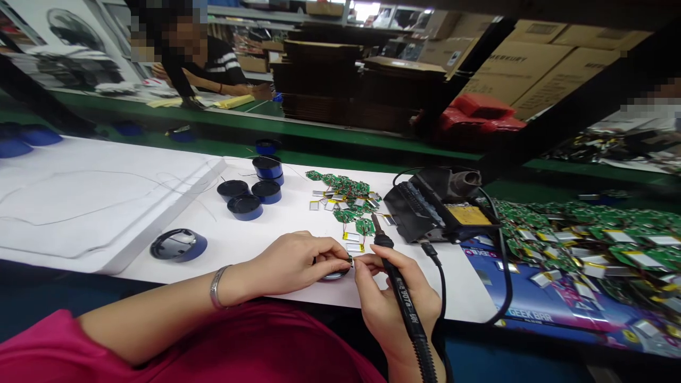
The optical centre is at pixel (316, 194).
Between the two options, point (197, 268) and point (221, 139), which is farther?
point (221, 139)

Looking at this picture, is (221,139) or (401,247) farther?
(221,139)

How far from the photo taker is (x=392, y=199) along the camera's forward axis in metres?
0.389

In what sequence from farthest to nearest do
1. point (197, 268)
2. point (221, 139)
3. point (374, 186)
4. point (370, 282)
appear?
point (221, 139), point (374, 186), point (197, 268), point (370, 282)

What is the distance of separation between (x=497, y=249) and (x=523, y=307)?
4.48 inches

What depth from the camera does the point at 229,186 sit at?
344 mm

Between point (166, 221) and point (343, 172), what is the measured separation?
15.67 inches

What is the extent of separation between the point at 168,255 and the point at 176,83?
0.857m

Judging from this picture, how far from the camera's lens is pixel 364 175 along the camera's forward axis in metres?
0.437

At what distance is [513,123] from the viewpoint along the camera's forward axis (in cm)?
57.2

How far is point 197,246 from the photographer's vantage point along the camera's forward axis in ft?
0.878

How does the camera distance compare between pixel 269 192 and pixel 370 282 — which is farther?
pixel 269 192

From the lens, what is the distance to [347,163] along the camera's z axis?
63.5 cm

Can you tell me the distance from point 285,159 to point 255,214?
0.326 meters

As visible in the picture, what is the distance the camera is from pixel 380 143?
663 mm

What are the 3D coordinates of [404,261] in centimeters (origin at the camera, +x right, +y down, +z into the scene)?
(8.9, 9.0, 16.9)

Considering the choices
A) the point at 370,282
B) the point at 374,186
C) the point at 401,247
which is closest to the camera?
the point at 370,282

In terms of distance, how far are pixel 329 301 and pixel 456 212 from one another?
264mm

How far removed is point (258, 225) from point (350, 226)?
0.599 ft

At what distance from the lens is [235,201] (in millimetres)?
317

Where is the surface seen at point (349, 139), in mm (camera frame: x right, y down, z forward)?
(136, -295, 677)

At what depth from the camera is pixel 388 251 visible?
0.181m

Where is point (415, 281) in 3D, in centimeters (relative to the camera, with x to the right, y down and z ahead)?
(9.4, 11.0, 15.9)
